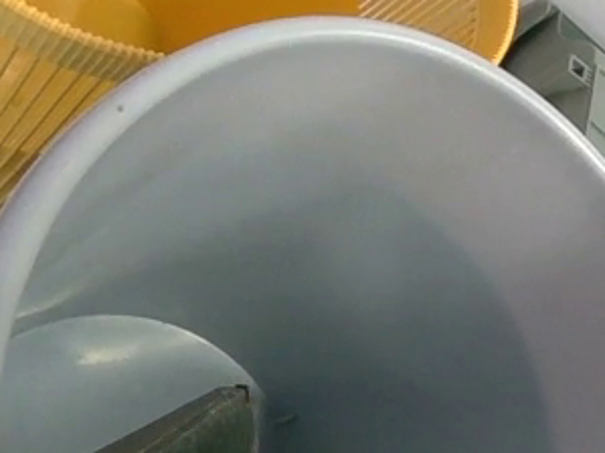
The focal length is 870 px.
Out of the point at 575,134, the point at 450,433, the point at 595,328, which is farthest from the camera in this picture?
the point at 450,433

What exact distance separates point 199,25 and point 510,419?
35.3cm

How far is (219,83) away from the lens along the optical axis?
0.819 ft

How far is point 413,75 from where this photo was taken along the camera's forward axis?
0.901 ft

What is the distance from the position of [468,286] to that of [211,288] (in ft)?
0.463

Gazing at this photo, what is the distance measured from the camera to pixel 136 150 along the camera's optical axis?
25.7 cm

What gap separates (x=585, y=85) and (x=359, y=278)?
318 millimetres

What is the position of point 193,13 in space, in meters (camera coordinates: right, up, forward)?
(-0.065, 0.135, 0.598)

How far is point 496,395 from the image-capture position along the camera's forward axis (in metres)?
0.357

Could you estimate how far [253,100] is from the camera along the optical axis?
0.274 meters

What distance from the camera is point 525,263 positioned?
0.324 metres

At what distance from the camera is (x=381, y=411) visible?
1.373ft

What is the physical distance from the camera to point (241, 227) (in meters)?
0.375

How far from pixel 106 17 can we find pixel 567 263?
40.1cm

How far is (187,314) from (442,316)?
0.509ft

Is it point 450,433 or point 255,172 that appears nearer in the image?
point 255,172

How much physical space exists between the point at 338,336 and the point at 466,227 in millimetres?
114

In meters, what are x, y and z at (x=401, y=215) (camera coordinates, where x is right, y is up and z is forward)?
(0.039, 0.004, 0.344)

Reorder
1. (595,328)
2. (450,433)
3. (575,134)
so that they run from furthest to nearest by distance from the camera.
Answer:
(450,433) → (595,328) → (575,134)

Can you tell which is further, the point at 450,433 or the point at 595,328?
the point at 450,433

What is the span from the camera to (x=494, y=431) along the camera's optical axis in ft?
1.178

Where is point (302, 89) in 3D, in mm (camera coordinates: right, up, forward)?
(1, 41, 277)
